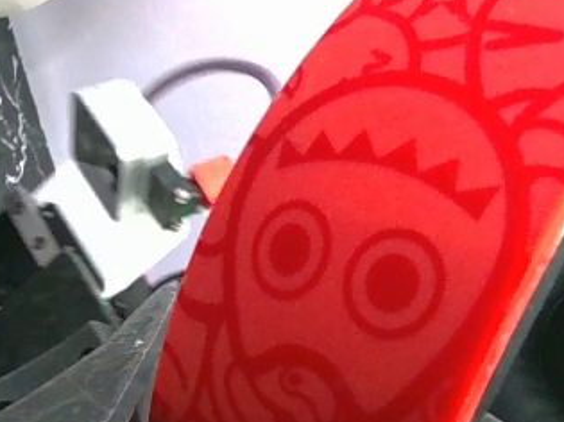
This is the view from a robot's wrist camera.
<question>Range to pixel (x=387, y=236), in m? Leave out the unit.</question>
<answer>0.073</answer>
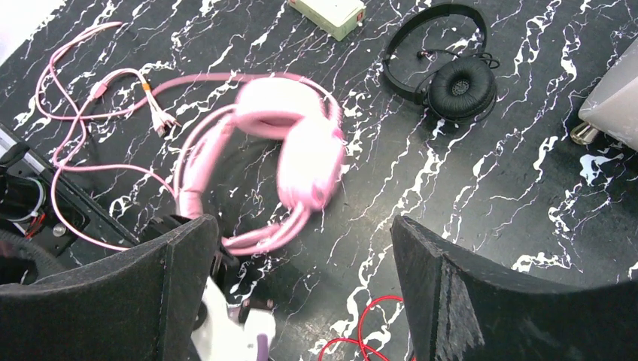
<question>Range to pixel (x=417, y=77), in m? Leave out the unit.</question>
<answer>0.457</answer>
